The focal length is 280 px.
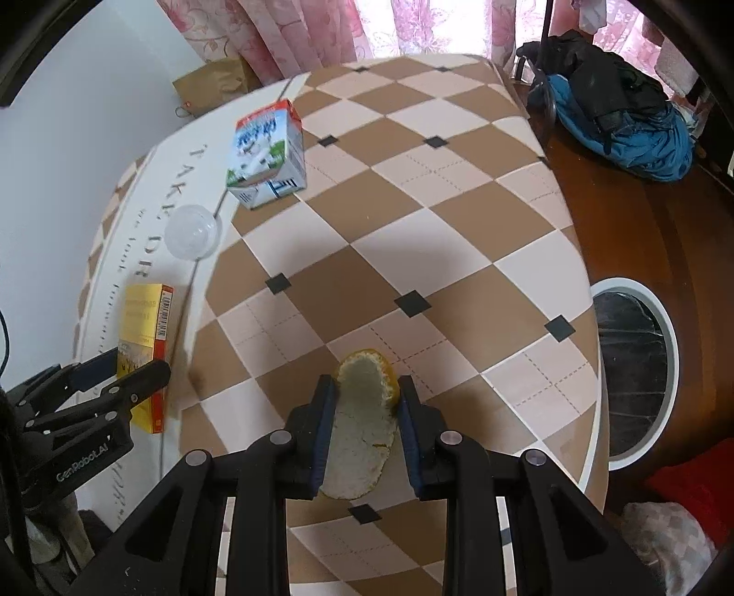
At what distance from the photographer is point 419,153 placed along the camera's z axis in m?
0.170

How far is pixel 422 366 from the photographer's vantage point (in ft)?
0.458

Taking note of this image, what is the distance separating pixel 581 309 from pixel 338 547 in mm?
198

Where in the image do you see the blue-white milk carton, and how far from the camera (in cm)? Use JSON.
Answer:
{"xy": [269, 154], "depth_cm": 15.9}

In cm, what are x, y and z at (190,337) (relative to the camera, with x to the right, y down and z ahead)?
(-12.9, 2.0, 18.1)

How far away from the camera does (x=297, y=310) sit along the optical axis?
0.164m

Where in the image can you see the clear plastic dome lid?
(191, 232)

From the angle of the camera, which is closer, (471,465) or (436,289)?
(471,465)

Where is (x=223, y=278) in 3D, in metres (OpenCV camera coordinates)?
(-0.101, -0.023, 0.184)

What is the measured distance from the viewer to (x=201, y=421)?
0.533 ft

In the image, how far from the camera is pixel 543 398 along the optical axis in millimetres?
120

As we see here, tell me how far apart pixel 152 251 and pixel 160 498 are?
25.8 cm

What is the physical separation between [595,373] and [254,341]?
204 mm

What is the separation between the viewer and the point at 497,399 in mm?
126

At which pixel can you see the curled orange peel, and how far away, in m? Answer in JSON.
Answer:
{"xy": [363, 427], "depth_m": 0.106}

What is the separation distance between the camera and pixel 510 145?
0.156m

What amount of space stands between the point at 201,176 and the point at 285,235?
14.6 centimetres

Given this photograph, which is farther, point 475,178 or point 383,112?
point 383,112

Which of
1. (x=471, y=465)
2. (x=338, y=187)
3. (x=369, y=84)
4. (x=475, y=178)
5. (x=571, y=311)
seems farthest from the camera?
(x=369, y=84)

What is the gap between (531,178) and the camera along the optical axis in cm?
14.7
